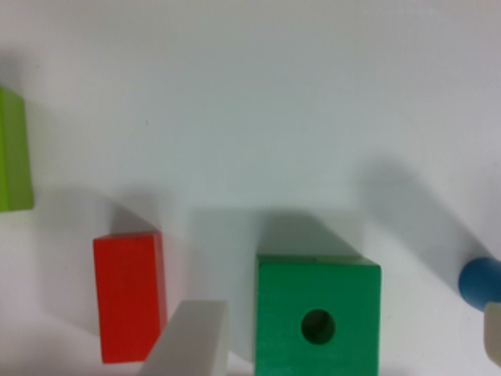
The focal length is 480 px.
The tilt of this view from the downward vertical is 2°.
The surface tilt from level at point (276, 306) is 1°.
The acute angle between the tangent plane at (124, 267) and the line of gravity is 86°.
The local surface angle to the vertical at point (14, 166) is 1°.
